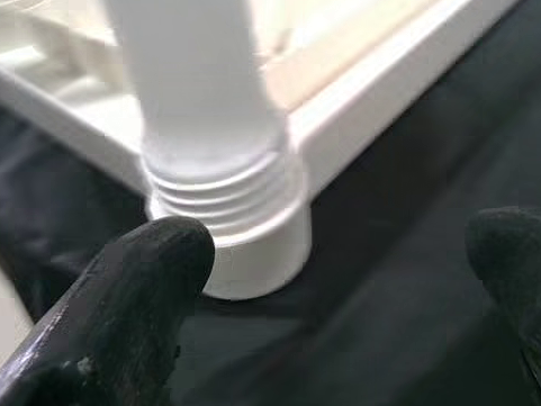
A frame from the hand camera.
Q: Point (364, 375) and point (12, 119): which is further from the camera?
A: Point (12, 119)
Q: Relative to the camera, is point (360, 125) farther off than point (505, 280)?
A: Yes
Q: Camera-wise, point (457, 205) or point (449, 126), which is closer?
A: Point (457, 205)
